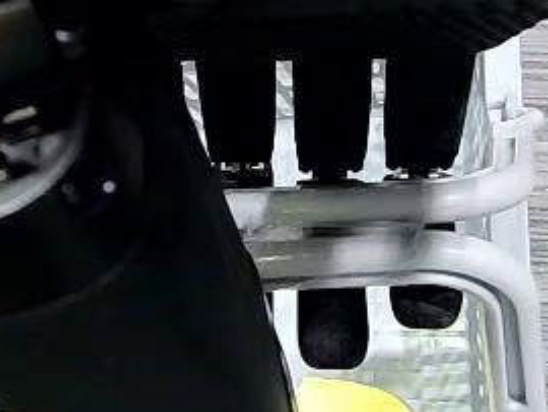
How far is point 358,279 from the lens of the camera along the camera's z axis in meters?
0.12

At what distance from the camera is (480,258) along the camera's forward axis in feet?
0.38

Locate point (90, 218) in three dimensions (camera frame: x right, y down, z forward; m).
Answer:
(-0.019, 0.001, 0.065)

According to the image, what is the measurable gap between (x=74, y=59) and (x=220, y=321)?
39mm

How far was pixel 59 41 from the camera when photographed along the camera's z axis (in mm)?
64

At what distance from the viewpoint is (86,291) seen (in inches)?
2.70

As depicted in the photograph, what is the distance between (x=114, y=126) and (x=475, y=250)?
0.247 feet

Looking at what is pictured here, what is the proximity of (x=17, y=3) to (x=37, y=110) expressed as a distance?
10 mm

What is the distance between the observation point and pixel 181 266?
7.5 centimetres

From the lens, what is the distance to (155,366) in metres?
0.08

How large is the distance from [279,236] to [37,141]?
5.7 centimetres

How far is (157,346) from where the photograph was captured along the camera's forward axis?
79mm

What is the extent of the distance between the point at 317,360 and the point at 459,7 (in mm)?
108

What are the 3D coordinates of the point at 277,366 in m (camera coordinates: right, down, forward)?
(0.001, 0.027, 0.102)

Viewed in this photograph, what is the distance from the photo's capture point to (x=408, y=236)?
114 millimetres

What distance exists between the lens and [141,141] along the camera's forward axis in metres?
0.07

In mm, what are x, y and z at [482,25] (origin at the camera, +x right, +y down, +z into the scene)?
(24, -21, 71)
